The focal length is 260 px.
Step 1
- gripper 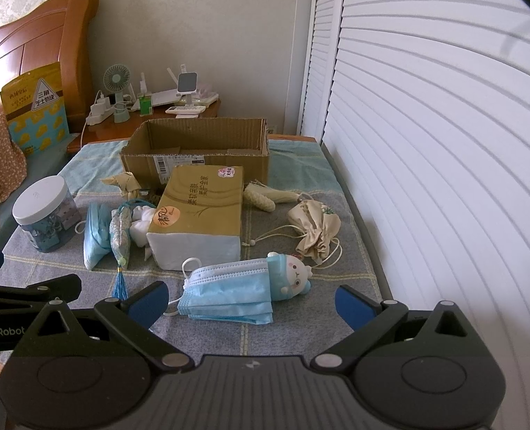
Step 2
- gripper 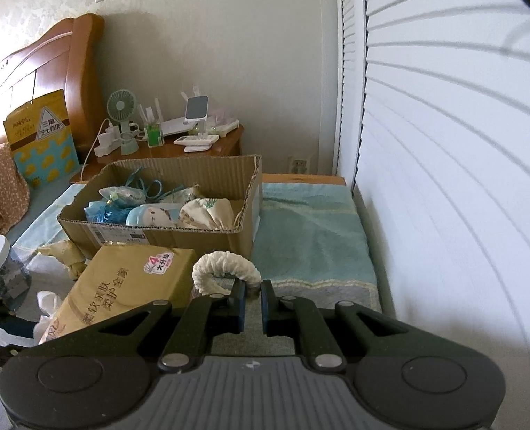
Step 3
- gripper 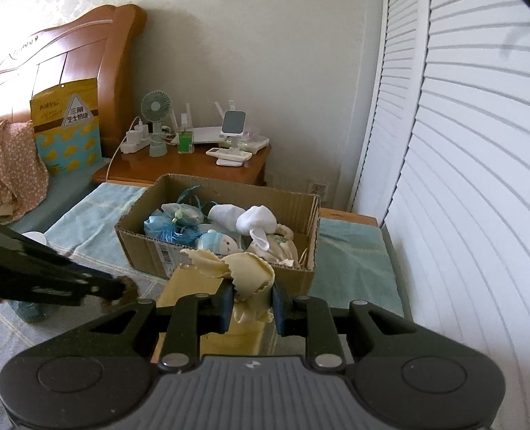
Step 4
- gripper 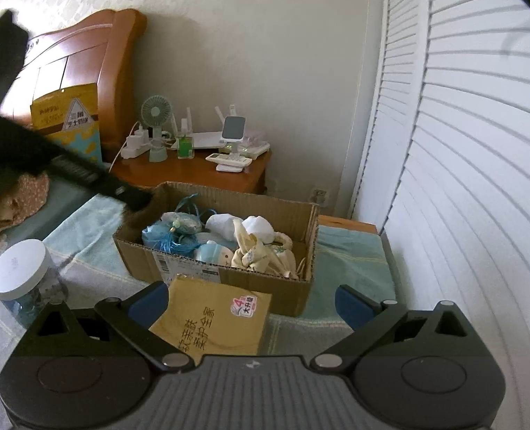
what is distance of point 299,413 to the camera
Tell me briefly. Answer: 1.5 inches.
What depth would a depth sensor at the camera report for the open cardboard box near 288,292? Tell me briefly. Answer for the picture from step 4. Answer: Roughly 9.7 inches.
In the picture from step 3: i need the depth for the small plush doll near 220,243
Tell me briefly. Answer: Roughly 10.8 inches.
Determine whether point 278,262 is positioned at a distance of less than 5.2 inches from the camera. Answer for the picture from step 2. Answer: No.
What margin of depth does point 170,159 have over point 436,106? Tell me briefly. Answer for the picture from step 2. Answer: About 7.1 inches.
